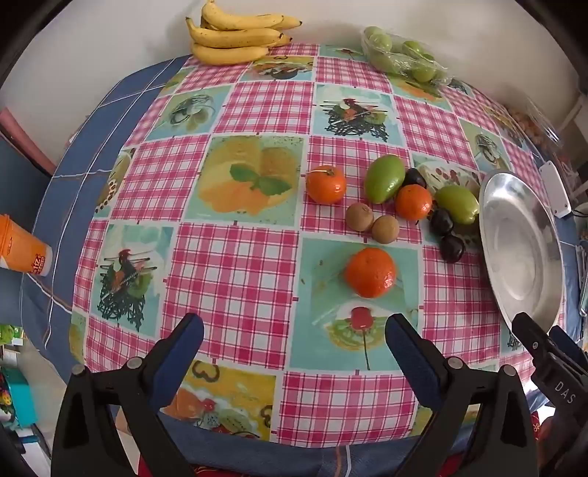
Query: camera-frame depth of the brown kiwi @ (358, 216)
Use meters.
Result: roughly 0.189 meters
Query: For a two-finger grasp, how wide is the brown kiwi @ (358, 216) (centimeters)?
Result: roughly 2.5 centimeters
